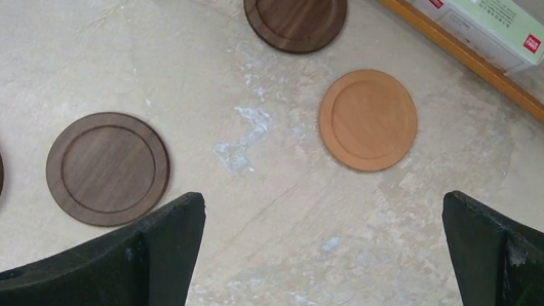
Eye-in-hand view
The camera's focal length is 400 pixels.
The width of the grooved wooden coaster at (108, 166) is 9.0cm.
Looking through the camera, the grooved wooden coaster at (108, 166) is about 31.5cm away.
